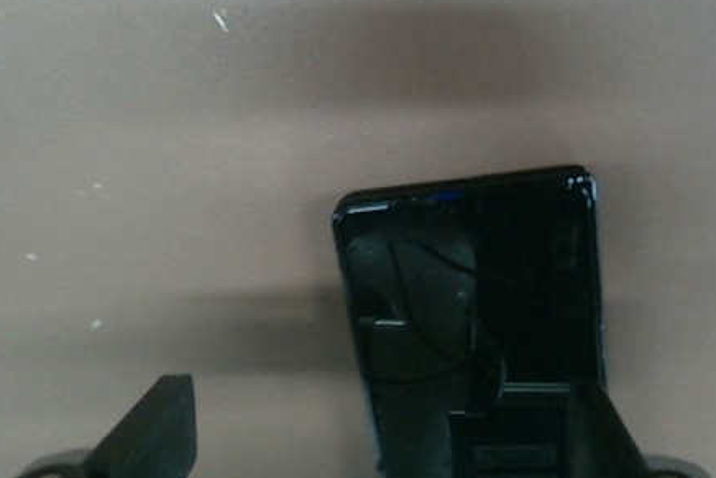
Prompt: How far the fingers are from the phone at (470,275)?
Response: 4 cm

